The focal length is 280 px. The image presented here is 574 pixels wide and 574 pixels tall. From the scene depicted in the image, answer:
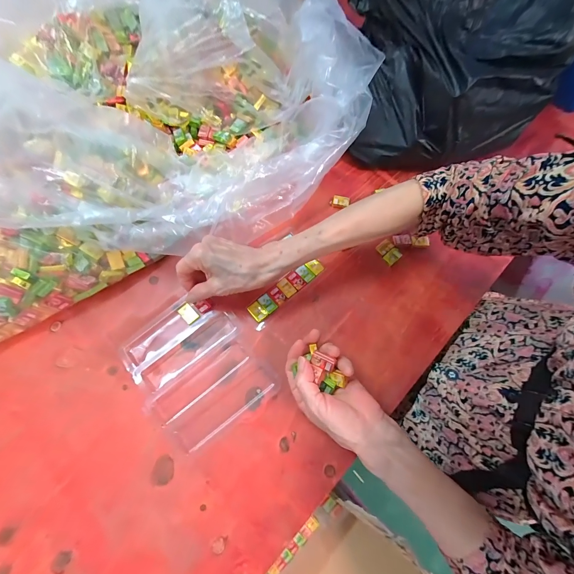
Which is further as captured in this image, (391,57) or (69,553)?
(391,57)

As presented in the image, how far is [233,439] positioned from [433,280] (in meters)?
0.337

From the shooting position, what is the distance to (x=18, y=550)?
0.940 ft

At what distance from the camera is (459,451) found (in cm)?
34.5

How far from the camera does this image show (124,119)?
393 mm

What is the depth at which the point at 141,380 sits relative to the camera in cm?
34.0

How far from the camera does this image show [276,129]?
1.387 feet

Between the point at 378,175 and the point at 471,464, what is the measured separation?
428 millimetres

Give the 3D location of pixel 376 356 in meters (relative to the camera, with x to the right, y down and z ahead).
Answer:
(0.115, 0.090, 0.356)

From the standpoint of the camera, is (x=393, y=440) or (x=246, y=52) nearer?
(x=393, y=440)

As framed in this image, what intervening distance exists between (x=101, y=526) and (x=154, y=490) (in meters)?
0.060

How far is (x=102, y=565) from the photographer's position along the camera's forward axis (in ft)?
0.926

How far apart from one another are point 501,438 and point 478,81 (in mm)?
428

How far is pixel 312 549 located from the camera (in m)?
0.573

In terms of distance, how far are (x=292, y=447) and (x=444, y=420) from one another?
200 millimetres

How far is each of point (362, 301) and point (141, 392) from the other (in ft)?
0.998

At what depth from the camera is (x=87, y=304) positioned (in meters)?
0.376

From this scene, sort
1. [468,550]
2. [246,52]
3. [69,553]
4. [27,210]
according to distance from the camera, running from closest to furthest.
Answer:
[468,550] < [69,553] < [27,210] < [246,52]

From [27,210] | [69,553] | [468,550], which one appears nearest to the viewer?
[468,550]

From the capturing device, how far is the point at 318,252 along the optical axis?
314mm

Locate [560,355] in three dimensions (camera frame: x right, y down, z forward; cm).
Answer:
(26.7, 6.7, 27.2)

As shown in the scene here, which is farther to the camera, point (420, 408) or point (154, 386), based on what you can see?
point (420, 408)

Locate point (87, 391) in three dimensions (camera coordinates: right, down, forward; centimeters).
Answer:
(-24.6, 12.8, 34.1)
